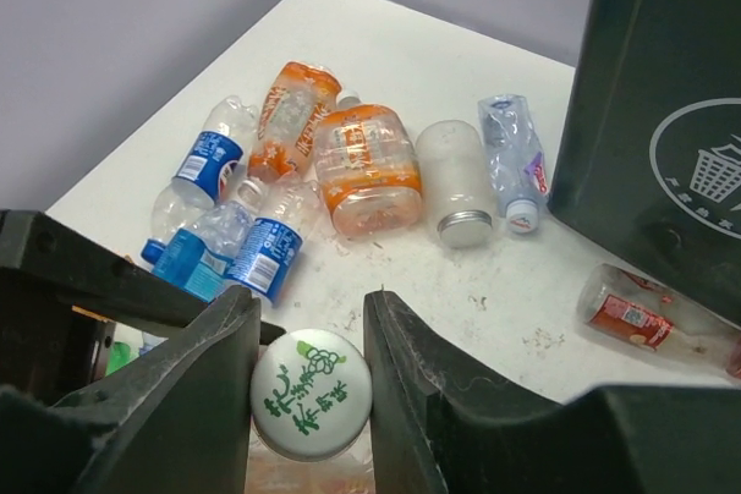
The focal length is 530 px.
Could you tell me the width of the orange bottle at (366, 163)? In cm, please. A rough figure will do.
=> I'd say 11 cm.
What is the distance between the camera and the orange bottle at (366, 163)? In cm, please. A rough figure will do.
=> Estimated at 57 cm.
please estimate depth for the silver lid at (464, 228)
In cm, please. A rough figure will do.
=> 53 cm, roughly.
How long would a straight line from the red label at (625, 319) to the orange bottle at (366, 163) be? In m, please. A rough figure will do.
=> They're about 0.28 m apart.
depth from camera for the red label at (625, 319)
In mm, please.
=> It's about 452 mm away.
